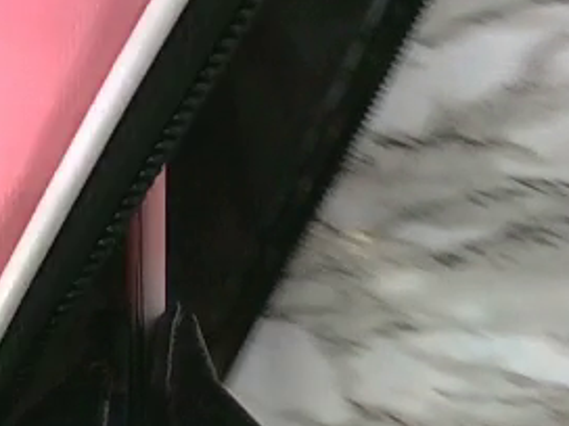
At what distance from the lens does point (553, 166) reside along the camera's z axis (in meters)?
0.17

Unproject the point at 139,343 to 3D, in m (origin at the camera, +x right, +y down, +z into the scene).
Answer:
(-0.023, 0.020, 0.125)

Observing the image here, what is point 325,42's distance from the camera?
0.17 m

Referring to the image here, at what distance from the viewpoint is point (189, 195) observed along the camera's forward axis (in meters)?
0.18

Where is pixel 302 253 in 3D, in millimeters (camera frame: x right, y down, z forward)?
(4, 9, 188)

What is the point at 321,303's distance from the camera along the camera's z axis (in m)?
0.19

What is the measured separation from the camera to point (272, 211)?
7.29 inches

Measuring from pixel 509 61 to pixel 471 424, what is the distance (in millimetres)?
82

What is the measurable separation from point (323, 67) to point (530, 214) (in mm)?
51

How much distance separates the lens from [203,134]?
0.589ft

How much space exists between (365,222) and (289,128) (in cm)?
2.6

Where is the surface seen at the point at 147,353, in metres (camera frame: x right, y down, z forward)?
(-0.021, 0.021, 0.122)

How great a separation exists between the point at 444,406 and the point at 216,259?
62mm

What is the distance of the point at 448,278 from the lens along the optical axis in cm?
18.0

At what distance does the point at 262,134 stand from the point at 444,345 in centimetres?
6.2

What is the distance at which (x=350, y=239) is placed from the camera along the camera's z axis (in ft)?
0.60

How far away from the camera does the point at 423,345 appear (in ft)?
0.61
